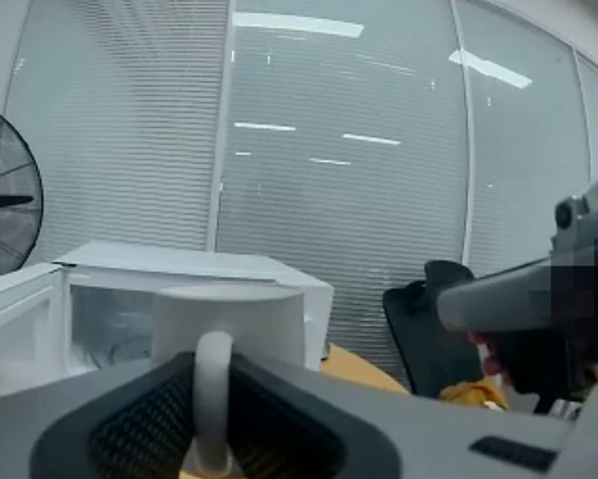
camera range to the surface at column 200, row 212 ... 41.0 inches
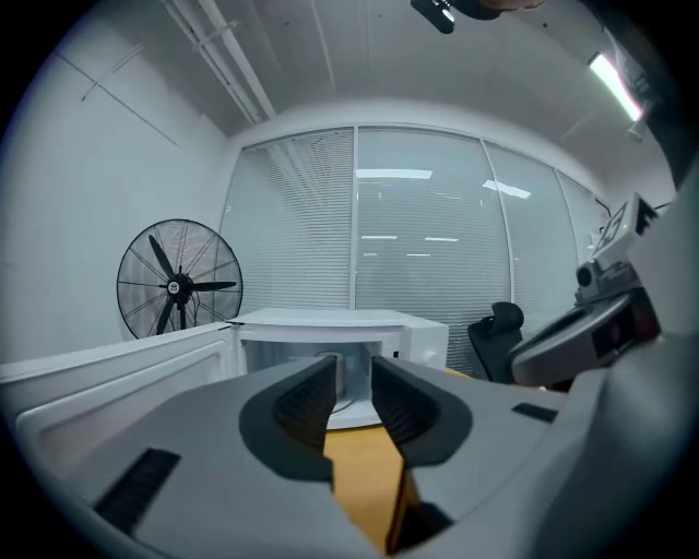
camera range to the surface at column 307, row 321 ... 12.8 inches
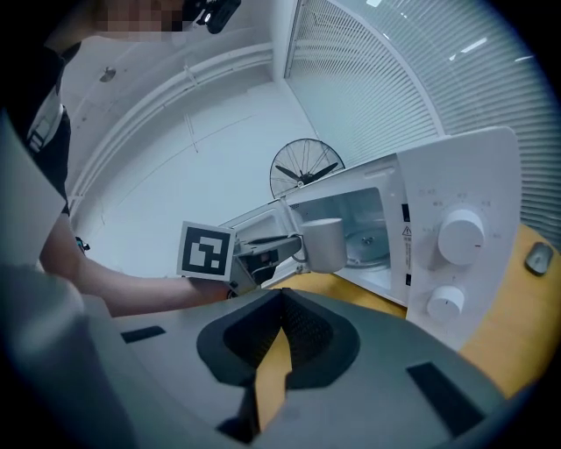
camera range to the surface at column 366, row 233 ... 14.9 inches
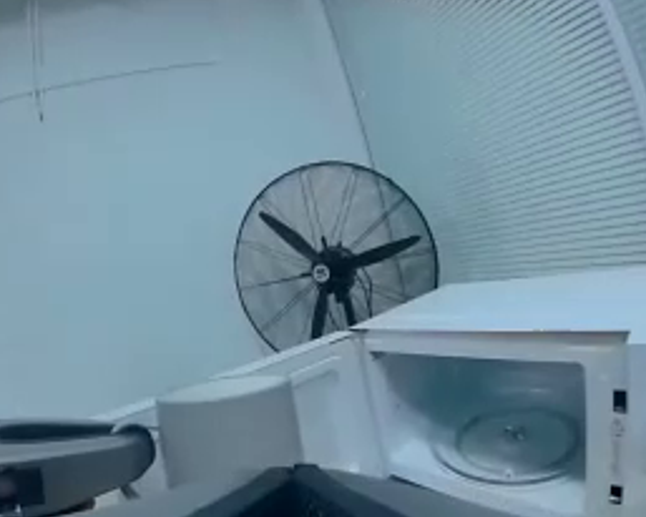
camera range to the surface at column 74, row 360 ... 52.4 inches
